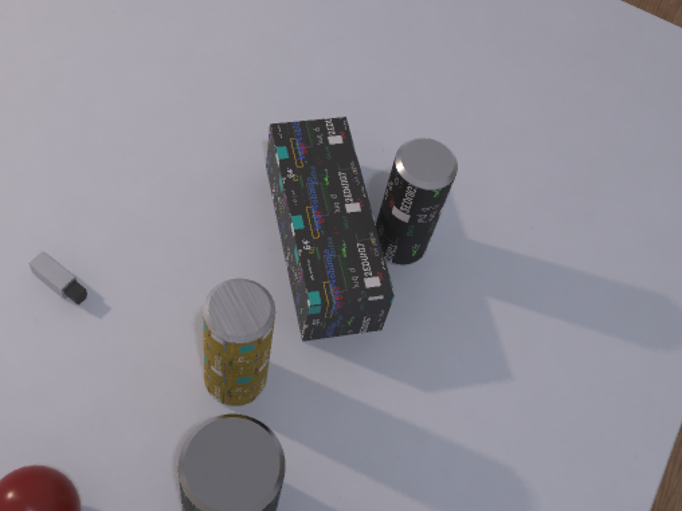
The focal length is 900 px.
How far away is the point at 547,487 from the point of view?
0.755 m

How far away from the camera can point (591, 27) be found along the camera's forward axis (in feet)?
3.411

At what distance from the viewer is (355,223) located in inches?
30.72

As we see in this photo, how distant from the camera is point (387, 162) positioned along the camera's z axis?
0.905m

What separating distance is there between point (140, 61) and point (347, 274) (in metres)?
0.357

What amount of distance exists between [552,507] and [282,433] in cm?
23.0

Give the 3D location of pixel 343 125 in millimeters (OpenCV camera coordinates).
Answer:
(2, -121, 834)

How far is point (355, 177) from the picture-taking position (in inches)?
31.70

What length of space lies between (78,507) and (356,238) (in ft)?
1.013

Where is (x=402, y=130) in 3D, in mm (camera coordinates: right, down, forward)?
(63, -129, 928)

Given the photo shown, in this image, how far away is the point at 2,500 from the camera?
63.2cm

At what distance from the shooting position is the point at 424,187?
28.85 inches

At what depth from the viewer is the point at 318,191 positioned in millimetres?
793

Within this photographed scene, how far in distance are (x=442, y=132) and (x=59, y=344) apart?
43.6 cm

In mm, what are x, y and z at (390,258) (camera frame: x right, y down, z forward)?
(46, 2, 835)

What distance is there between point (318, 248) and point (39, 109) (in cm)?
33.8

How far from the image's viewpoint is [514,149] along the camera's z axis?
3.063ft

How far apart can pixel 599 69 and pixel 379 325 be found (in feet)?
1.404
